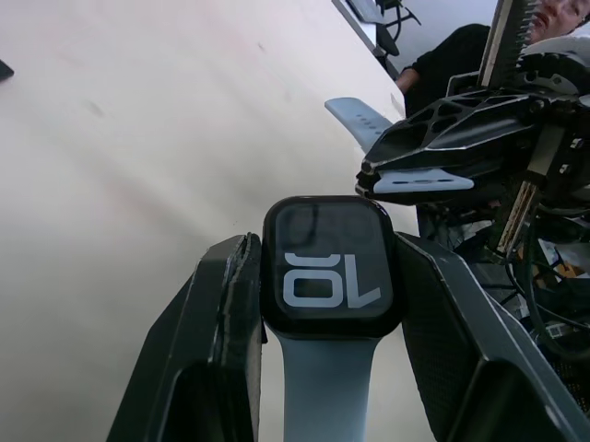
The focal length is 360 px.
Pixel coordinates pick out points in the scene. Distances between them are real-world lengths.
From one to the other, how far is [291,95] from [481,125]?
194 millimetres

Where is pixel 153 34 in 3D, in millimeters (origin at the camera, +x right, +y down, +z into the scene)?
(-79, -104, 201)

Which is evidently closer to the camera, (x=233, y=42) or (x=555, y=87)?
(x=555, y=87)

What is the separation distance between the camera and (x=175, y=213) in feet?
0.53

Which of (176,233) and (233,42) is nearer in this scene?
(176,233)

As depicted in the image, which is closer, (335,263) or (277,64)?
(335,263)

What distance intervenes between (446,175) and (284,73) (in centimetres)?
22.1

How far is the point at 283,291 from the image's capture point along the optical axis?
0.09m

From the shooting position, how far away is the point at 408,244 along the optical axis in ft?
0.29

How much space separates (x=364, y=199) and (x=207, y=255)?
47mm

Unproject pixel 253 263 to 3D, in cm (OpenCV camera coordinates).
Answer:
(-1.0, 1.0, 8.3)

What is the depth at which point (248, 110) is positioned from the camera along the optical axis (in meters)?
0.23

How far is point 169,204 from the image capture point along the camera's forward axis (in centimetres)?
16.0

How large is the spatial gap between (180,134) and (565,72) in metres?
0.17

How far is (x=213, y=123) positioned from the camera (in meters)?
0.20

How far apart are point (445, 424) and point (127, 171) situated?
143 millimetres

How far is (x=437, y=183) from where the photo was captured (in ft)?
0.35

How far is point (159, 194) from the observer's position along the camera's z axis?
0.16 metres

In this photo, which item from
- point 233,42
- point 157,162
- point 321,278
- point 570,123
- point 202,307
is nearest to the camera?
point 202,307

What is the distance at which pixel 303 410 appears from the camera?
0.09 m

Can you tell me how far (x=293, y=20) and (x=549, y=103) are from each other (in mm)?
295

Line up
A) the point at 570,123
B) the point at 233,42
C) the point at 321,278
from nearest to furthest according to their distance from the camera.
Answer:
the point at 321,278
the point at 570,123
the point at 233,42

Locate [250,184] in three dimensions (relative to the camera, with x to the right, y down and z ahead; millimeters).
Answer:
(-25, -20, 204)
